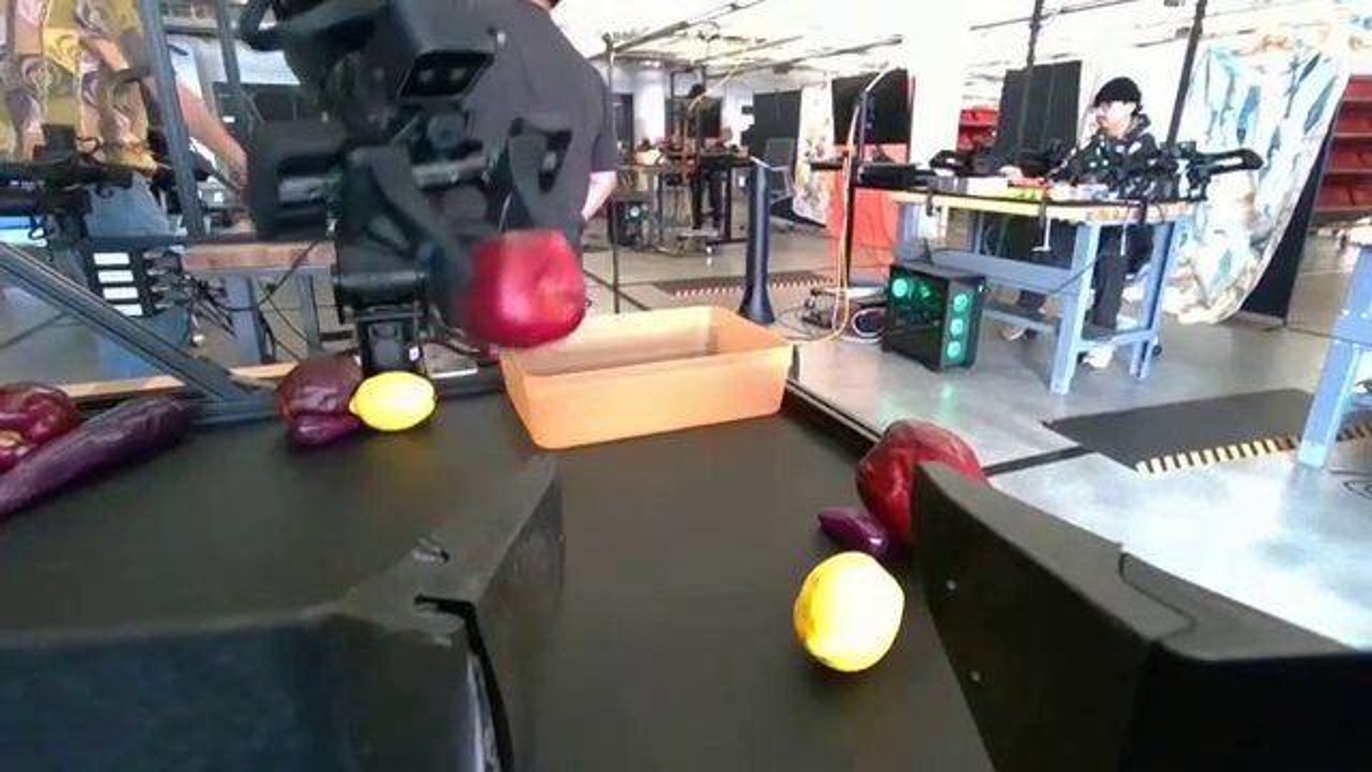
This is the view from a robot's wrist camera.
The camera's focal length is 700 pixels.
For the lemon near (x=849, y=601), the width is 49 mm.
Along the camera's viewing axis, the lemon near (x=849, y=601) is 339 mm out.
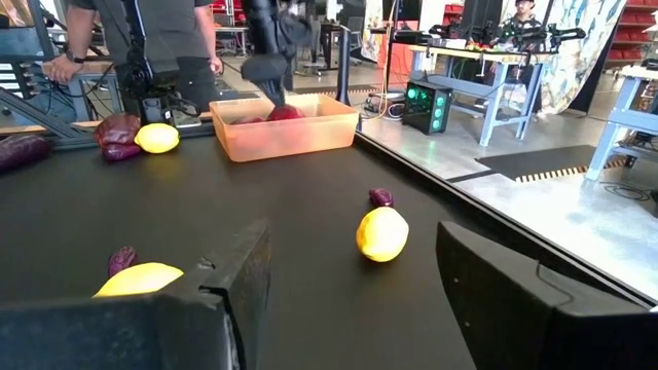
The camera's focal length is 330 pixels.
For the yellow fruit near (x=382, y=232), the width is 57 mm.
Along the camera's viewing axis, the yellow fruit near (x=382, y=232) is 336 mm out.
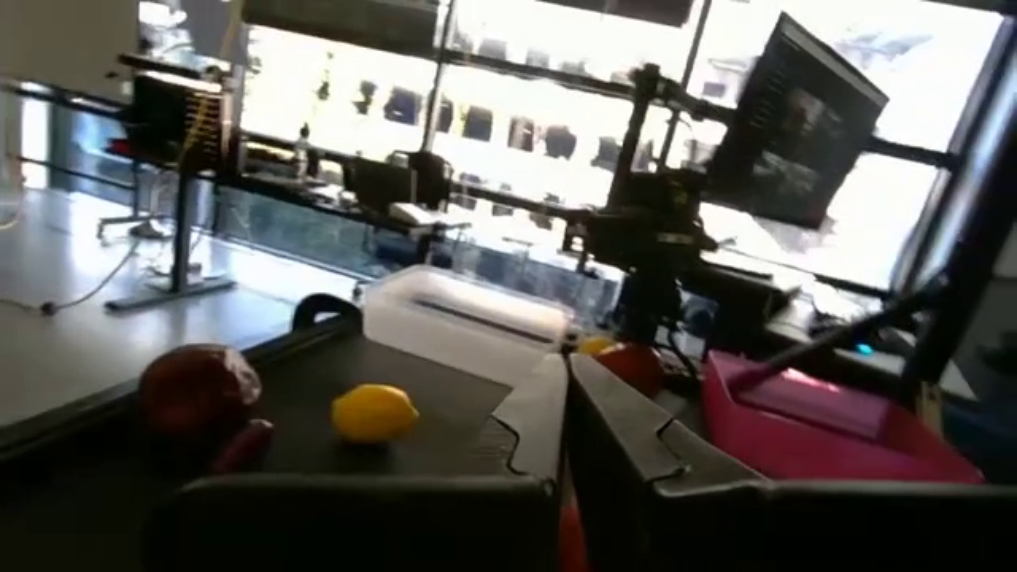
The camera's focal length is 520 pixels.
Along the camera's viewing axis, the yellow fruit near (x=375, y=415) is 421 mm out.
